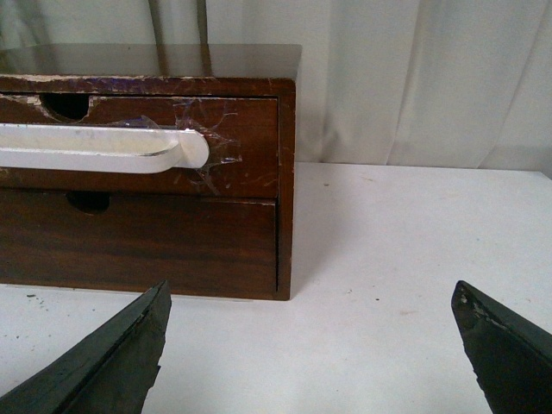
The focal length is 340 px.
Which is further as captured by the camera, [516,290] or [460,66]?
[460,66]

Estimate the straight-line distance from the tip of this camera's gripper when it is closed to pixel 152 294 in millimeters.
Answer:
42

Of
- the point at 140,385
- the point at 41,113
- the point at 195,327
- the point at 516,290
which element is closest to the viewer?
the point at 140,385

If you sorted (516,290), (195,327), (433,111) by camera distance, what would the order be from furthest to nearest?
(433,111)
(516,290)
(195,327)

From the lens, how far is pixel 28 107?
261mm

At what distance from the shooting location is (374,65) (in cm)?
51.9

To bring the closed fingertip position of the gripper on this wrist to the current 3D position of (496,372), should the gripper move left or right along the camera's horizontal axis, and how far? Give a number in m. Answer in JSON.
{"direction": "right", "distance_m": 0.046}

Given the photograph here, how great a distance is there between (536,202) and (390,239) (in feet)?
0.856

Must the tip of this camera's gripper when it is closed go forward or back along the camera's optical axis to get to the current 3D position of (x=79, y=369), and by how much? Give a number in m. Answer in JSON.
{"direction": "back", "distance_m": 0.035}

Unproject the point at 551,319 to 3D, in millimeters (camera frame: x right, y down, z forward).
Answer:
(266, 105, 328)

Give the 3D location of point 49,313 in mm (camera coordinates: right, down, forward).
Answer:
(-222, 101, 333)

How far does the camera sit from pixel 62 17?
20.17 inches

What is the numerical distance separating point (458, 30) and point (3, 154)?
1.827 ft

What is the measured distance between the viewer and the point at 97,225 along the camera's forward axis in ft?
1.010

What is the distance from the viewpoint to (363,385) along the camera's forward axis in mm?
272

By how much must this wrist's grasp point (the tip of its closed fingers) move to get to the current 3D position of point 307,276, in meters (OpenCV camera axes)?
(0.027, 0.050, 0.281)

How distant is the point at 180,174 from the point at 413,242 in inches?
12.07

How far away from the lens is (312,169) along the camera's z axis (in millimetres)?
622

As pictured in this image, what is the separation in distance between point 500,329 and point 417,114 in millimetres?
542

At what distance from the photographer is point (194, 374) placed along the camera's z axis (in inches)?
11.01

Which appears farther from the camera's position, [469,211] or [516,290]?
[469,211]

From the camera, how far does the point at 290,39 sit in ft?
1.667

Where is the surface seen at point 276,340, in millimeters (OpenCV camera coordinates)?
(0, 116, 308)

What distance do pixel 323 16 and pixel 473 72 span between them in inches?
9.43

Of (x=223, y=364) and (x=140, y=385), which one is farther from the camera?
(x=223, y=364)

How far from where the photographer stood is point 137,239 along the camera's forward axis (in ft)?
1.024

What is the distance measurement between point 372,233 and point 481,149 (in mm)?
293
